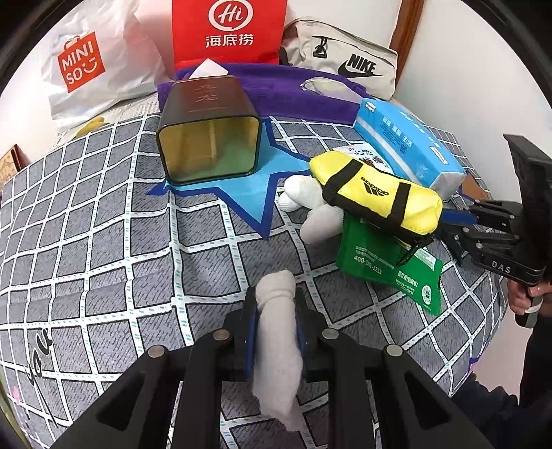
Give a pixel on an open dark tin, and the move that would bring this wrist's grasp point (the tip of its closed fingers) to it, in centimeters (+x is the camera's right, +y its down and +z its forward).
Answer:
(206, 134), offset (-4.8, -11.3, 0.7)

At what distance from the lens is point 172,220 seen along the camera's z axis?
139 millimetres

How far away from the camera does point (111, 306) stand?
104mm

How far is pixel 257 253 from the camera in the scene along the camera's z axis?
14.2 centimetres

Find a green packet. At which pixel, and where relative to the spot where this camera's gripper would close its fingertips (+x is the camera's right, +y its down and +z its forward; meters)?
(389, 262), offset (0.085, -0.018, 0.005)

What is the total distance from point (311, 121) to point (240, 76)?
21.2 centimetres

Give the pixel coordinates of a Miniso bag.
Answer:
[89, 65]

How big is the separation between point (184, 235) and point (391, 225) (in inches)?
5.51

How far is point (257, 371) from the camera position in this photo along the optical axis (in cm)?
7.6

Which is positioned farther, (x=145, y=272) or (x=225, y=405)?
(x=145, y=272)

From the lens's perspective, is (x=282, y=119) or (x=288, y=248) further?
(x=282, y=119)

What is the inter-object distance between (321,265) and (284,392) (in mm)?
92

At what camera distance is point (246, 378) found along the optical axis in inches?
2.45

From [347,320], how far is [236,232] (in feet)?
0.323

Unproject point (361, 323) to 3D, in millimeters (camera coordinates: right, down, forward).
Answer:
(61, 56, 127)

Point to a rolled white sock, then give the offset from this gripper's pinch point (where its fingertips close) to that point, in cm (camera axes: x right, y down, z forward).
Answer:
(277,338), offset (0.3, 0.6, -5.0)

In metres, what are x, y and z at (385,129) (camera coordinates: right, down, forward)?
(0.142, -0.139, 0.211)

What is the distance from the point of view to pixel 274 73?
34.2 cm

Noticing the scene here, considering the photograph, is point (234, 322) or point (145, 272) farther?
point (145, 272)

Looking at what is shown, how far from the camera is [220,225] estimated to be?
151 millimetres

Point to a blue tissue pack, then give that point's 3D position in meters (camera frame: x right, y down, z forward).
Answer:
(407, 144), at (0.153, -0.108, 0.186)

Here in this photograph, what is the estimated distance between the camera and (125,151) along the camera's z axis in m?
0.174
